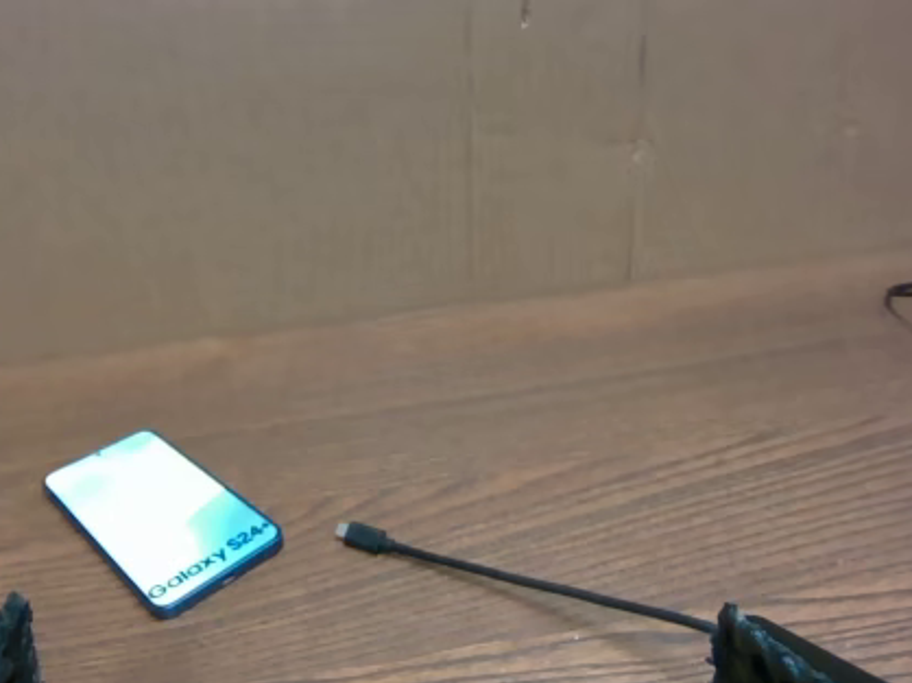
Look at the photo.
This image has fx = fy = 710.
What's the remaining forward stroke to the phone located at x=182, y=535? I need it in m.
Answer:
Still 0.232 m.
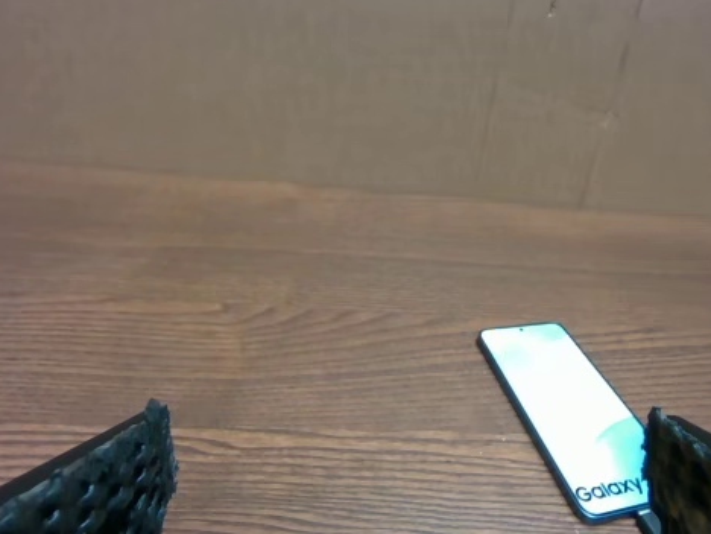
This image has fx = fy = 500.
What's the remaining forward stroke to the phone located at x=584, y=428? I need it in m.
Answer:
Still 0.165 m.
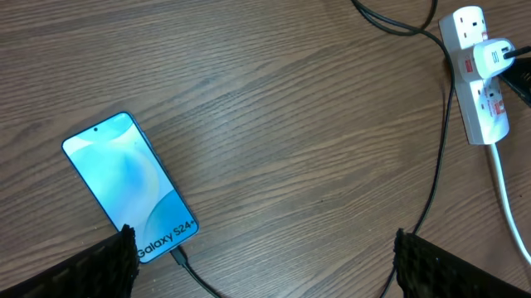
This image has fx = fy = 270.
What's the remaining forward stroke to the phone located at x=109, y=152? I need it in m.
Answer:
Still 0.181 m.
